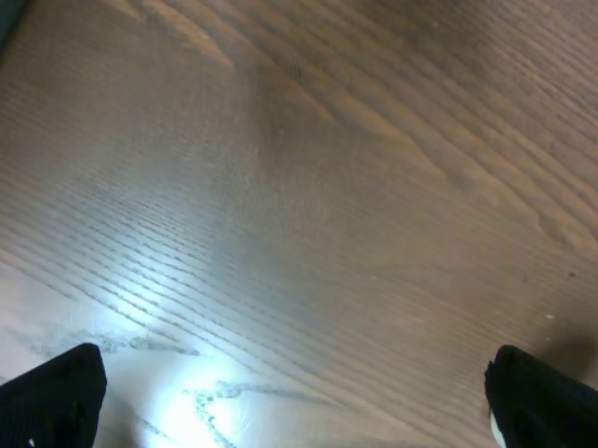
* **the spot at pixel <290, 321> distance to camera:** 11 in.
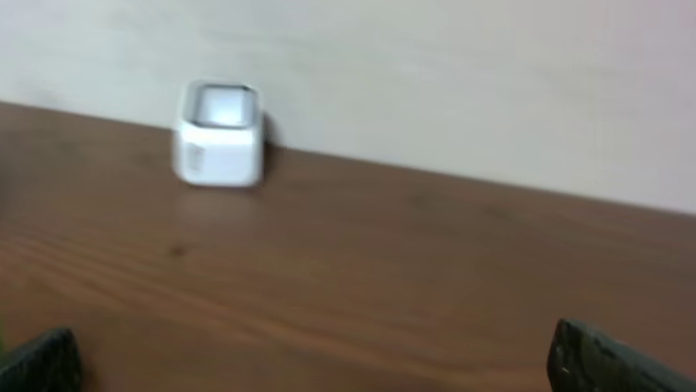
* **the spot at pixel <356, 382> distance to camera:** 12 in.
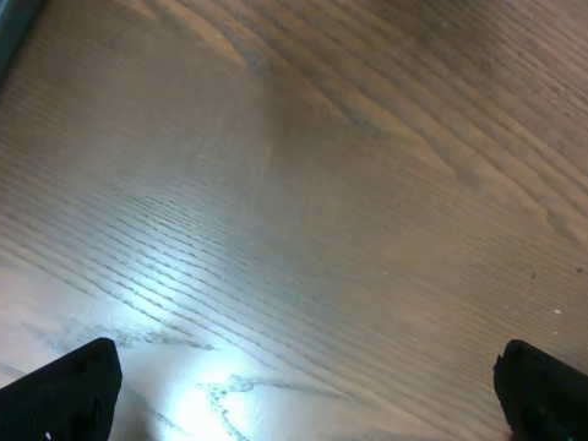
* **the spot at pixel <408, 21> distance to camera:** 10 in.
